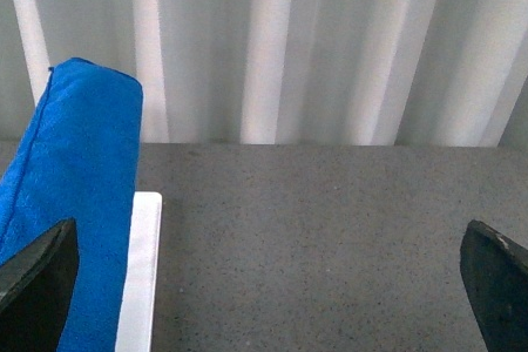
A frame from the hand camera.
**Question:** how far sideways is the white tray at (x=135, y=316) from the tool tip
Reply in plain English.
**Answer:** My estimate is 0.085 metres to the left.

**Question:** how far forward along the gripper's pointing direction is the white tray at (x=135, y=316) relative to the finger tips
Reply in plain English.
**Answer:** About 0.202 metres along the axis.

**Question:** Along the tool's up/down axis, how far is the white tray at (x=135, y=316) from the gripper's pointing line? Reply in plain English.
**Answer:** Just 0.270 metres down.

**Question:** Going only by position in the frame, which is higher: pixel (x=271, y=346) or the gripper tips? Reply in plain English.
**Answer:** The gripper tips are higher in the frame.

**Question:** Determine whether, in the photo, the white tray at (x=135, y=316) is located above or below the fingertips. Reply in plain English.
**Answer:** In the photo, the white tray at (x=135, y=316) is below the fingertips.

